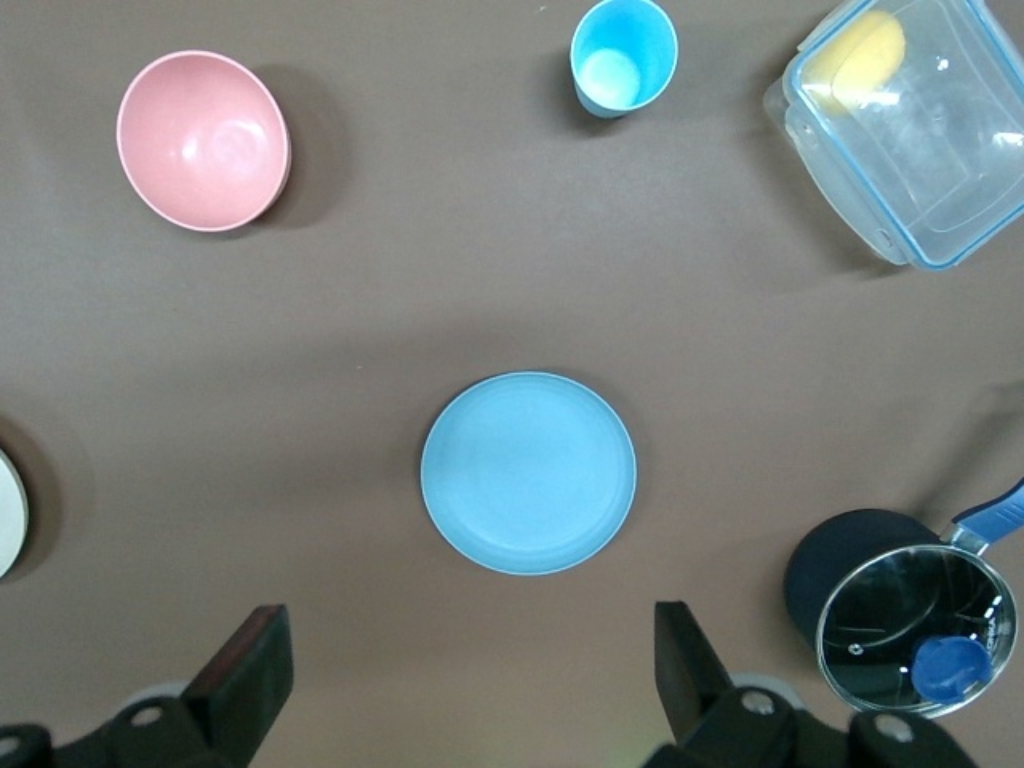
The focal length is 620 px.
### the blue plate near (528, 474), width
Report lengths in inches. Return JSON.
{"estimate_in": 8.1}

